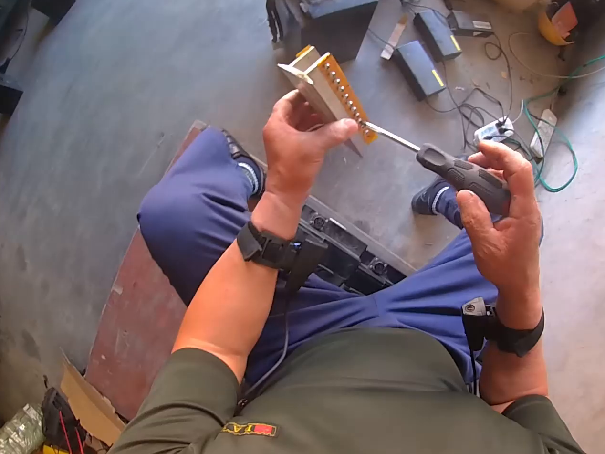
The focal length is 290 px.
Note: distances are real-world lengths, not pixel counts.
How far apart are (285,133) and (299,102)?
0.070 m

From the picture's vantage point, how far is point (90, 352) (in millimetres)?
914

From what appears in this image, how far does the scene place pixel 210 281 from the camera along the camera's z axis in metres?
0.331

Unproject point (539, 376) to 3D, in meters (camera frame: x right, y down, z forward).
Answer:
(0.284, 0.186, 0.233)

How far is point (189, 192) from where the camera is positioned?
0.348m

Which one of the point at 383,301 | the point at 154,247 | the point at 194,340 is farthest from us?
the point at 383,301

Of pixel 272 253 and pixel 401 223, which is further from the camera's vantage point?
pixel 401 223

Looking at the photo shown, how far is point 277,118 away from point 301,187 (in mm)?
86

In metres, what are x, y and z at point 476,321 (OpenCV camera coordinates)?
(0.198, 0.110, 0.281)

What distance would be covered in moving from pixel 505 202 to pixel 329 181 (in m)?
0.731

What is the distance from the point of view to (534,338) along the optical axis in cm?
22.7

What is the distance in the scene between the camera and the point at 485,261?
0.732 ft

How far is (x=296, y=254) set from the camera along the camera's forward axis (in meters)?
0.350

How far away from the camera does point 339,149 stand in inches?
35.66

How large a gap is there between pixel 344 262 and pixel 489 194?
1.254 feet

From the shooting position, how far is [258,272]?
32.0 centimetres

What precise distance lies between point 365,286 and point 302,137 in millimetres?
372

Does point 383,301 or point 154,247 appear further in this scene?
point 383,301

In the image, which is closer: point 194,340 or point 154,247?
point 194,340

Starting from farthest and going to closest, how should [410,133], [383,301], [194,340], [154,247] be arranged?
[410,133] > [383,301] > [154,247] > [194,340]

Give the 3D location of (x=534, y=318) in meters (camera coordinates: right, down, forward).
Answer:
(0.238, 0.097, 0.222)

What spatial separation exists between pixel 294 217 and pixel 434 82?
768mm

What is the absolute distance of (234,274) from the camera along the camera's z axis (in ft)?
1.044
